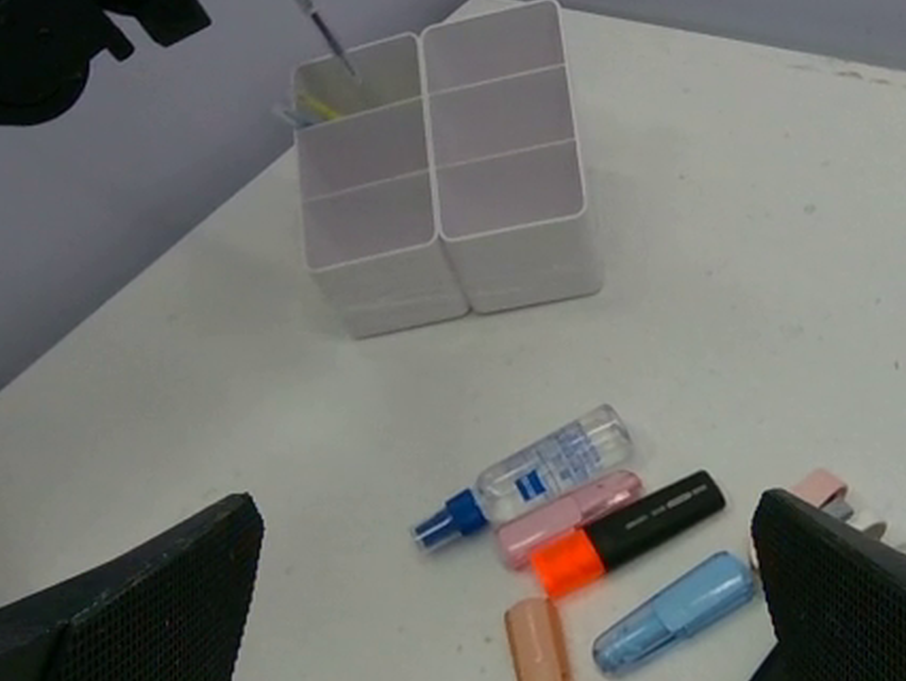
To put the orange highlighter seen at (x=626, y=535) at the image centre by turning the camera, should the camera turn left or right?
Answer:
right
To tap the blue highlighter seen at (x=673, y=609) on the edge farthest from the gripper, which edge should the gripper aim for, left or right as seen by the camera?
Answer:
right
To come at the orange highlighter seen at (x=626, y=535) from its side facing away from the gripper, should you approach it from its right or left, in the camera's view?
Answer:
right
